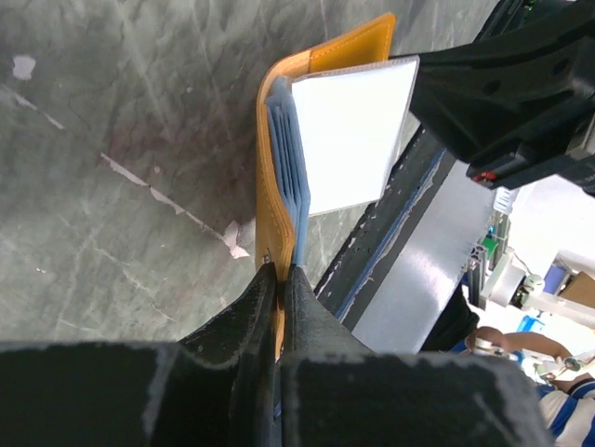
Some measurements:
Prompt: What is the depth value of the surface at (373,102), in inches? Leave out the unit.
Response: 7.2

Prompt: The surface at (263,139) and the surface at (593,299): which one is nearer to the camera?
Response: surface at (263,139)

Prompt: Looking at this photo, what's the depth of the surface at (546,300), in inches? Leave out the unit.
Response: 38.9

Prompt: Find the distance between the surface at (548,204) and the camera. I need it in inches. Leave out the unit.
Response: 71.3

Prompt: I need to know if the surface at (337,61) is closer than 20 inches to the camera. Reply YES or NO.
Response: YES

